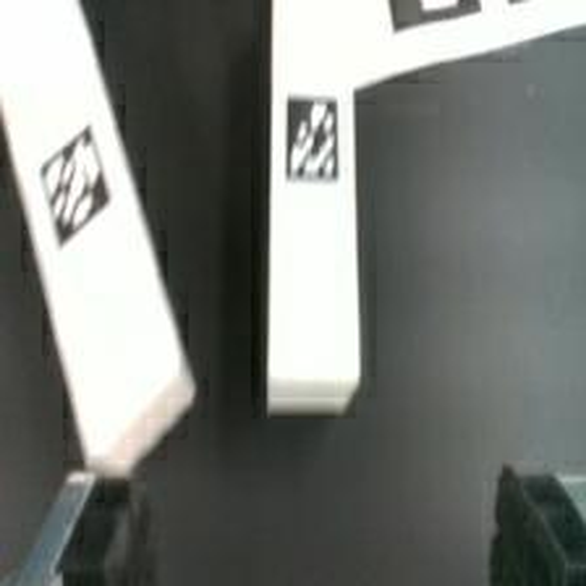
Ranking the spot at <139, 357> and the spot at <558, 134> by depth, the farther comes out as the spot at <558, 134>.
For the spot at <438, 359> versus the spot at <412, 53>, the deeper object is the spot at <412, 53>.
The spot at <370, 205> lies at roughly 17.8 centimetres from the camera.
The spot at <412, 53> and the spot at <139, 357> are 14.1 centimetres apart.
The distance between the lens and the spot at <398, 252> is 17.4 centimetres.
The estimated depth of the spot at <472, 189> from the camera is 18.2 centimetres.
